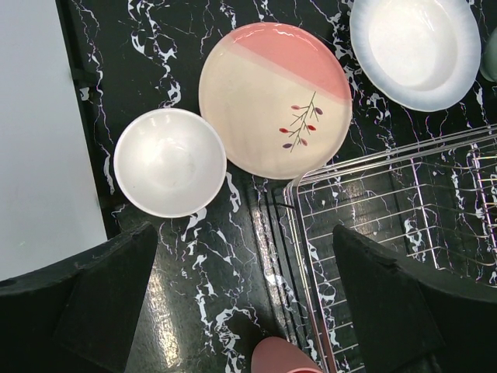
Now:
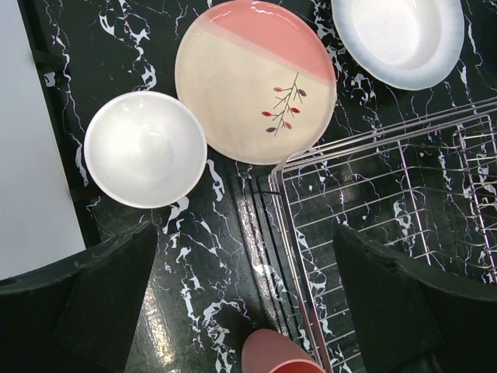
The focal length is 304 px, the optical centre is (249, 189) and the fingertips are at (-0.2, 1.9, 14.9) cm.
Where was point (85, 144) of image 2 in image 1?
[115, 155]
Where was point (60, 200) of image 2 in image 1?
[89, 206]
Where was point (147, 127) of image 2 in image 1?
[172, 141]
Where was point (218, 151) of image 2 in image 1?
[236, 165]
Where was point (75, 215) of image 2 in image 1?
[102, 221]
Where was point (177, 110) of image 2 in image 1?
[200, 126]
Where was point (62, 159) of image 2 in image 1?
[92, 168]
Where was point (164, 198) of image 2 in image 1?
[184, 208]
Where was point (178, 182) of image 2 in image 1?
[197, 193]
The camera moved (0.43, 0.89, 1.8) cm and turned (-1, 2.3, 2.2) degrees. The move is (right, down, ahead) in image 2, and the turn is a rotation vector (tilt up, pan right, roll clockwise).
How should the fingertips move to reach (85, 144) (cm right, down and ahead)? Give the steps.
Same point in image 1: (115, 155)
Lens distortion: small
With the camera's turn undone = (115, 155) rotated by (1, -2.3, -2.2) degrees = (99, 154)
Shift in x = 99 − 85 = 14 px
Pixels from centre = 99 − 249 = -150 px
Depth = (focal length × move right − pixels from centre × move ahead) / shift = (304 × 0.43 − (-150) × 1.8) / 14 = (130.72 − (-270)) / 14 = 400.72 / 14 = 28.6 cm
Right of the camera ≈ -15.6 cm
Down from the camera ≈ -4.3 cm
Offset = (right, down, depth) − fingertips = (-15.6, -4.3, 28.6) − (-0.2, 1.9, 14.9) = (-15.4, -6.2, 13.7) cm
Is that point where the fingertips would close? no
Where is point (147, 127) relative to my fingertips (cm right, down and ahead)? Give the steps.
Same point in image 1: (172, 141)
Lens distortion: small, but the shift is too small to rely on once the turn is undone
Estimated depth ≈ 33.4 cm
Right of the camera = (x − centre x) × depth / focal length = (147 − 249) × 33.4 / 304 = -11.2 cm
Down from the camera = (y − centre y) × depth / focal length = (127 − 189) × 33.4 / 304 = -6.8 cm
Offset = (right, down, depth) − fingertips = (-11.2, -6.8, 33.4) − (-0.2, 1.9, 14.9) = (-11.0, -8.7, 18.5) cm
Is that point where the fingertips would close? no
